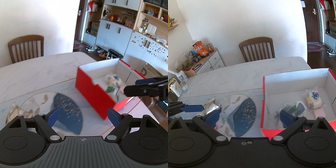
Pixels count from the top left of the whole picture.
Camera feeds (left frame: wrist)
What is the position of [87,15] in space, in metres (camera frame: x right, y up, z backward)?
(0.119, 2.096, -2.408)

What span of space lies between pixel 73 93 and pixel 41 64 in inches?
11.01

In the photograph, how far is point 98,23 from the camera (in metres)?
2.226

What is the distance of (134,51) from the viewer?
169.4 centimetres

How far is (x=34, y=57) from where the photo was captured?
1060 mm

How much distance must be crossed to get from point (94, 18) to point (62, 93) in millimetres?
2903

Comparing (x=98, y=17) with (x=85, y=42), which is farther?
(x=85, y=42)

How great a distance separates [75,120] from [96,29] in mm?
2659

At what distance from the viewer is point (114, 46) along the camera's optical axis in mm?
2072

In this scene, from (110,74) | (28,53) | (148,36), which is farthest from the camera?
(148,36)

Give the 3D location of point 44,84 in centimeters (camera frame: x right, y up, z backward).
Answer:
(-17.9, -0.2, -40.6)

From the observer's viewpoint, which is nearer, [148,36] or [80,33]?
[148,36]

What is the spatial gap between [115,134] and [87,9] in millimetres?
3128

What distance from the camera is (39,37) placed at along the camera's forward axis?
0.898m

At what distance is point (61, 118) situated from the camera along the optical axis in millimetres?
304

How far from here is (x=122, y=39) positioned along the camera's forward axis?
72.03 inches

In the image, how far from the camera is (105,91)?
280 mm
